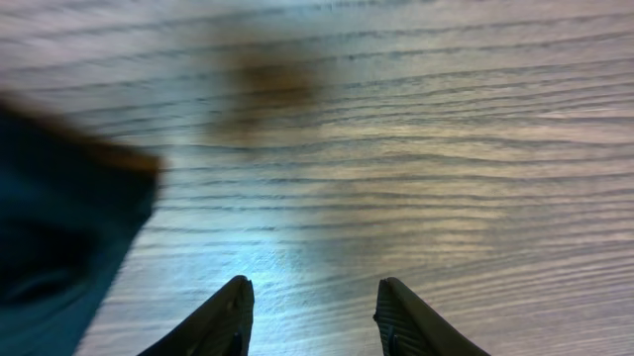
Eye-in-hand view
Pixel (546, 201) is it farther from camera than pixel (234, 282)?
yes

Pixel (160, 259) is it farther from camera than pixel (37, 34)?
yes

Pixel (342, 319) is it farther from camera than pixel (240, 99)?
yes

